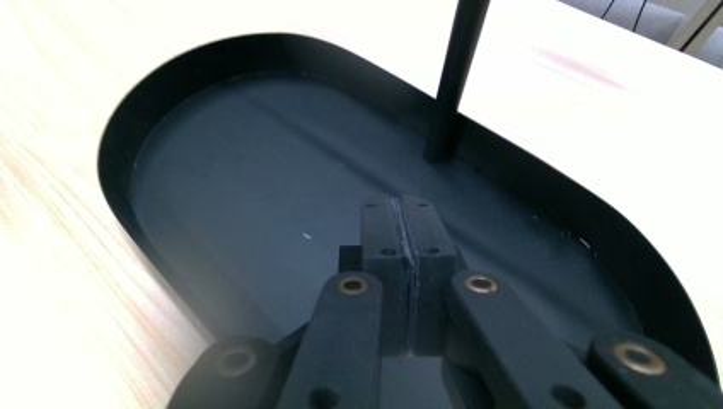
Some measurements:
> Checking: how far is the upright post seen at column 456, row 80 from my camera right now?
Somewhere near 0.167 meters.
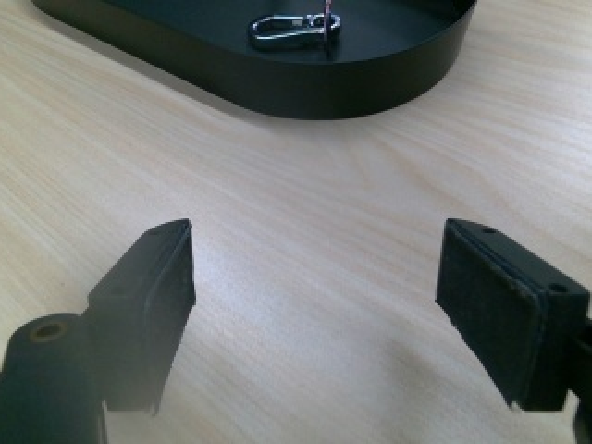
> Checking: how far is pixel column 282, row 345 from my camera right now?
Somewhere near 0.128 meters.
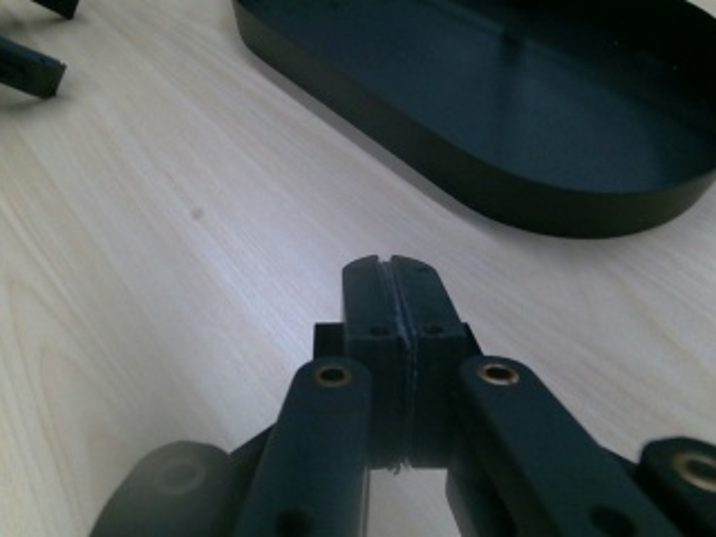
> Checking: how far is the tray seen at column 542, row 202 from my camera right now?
Somewhere near 0.192 meters.
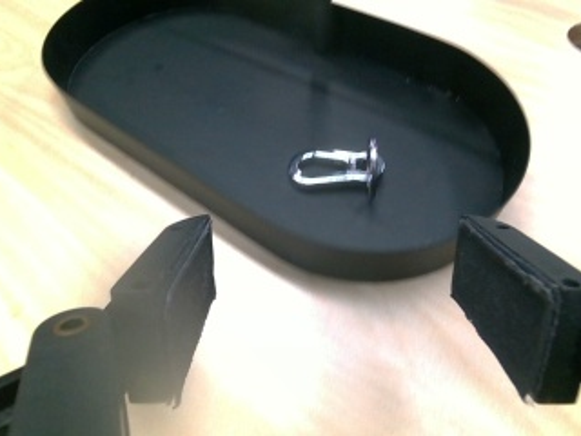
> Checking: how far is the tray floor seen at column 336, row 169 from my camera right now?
Somewhere near 0.209 meters.
